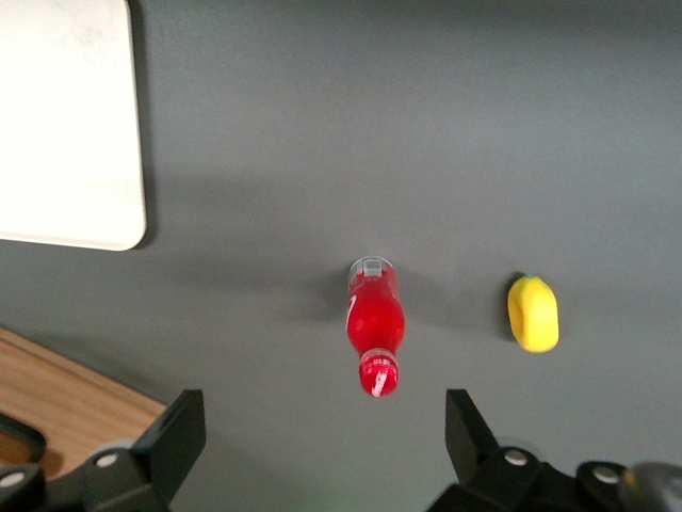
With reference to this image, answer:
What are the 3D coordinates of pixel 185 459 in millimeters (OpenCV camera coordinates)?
(-49, 62, 125)

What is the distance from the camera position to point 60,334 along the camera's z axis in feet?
1.620

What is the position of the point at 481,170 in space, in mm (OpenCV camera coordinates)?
(137, -87, 416)

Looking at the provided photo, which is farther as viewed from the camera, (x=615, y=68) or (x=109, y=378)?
(x=109, y=378)

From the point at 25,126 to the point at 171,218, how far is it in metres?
0.163

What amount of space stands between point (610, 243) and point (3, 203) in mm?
653

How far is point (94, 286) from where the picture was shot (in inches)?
18.49

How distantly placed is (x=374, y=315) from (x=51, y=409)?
38.2cm

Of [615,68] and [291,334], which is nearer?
[615,68]

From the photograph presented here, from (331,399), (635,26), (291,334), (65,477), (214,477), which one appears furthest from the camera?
(214,477)

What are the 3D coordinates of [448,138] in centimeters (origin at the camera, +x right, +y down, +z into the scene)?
(10.1, -11.7, 40.5)

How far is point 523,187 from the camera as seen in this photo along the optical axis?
1.383 ft

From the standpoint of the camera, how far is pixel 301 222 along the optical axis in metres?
0.438

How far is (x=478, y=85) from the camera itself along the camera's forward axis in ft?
1.273

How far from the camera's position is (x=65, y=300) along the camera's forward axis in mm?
477

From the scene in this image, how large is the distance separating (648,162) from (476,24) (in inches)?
8.80

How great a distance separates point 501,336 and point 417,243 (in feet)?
0.516

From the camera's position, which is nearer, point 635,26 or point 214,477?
point 635,26

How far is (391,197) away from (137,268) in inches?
11.54

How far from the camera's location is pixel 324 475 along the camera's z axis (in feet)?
1.858

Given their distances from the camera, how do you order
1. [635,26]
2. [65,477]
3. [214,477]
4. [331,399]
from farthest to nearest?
[214,477] → [331,399] → [635,26] → [65,477]

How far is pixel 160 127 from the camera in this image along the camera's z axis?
406mm

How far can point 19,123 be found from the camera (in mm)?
405
